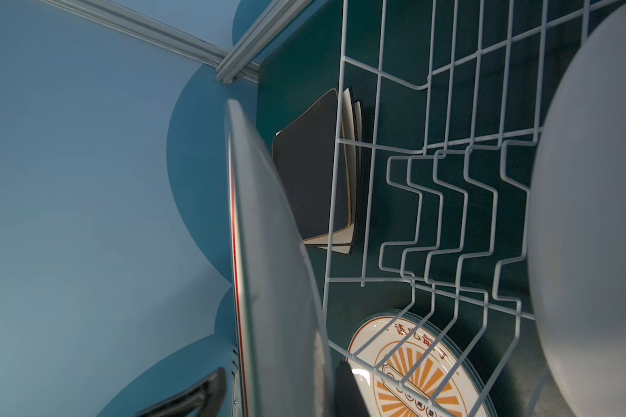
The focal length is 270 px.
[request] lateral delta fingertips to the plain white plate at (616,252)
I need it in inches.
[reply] Right: 4.1 inches.
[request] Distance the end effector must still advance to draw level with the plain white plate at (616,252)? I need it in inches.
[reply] About 0.6 inches.
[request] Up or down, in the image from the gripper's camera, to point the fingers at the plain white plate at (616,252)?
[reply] Up.
